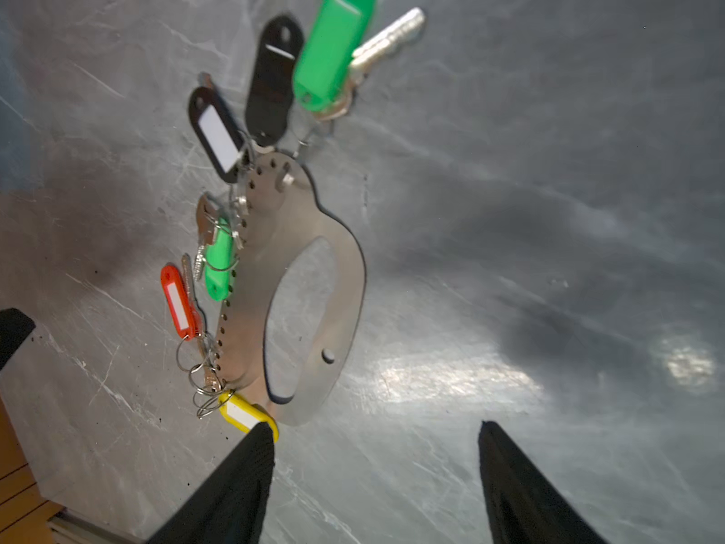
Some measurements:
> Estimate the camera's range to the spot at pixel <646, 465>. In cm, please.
Looks like 10.1cm.
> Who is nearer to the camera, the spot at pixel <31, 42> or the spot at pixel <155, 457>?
The spot at pixel <31, 42> is closer to the camera.
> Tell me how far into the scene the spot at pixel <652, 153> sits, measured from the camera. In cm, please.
Roughly 8.2cm from the viewpoint.
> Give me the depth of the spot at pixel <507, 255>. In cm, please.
Somewhere near 10.7cm.
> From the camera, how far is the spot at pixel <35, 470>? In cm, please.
Close to 53.6cm.
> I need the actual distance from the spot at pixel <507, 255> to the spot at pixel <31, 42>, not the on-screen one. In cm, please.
Straight line: 35.7cm.
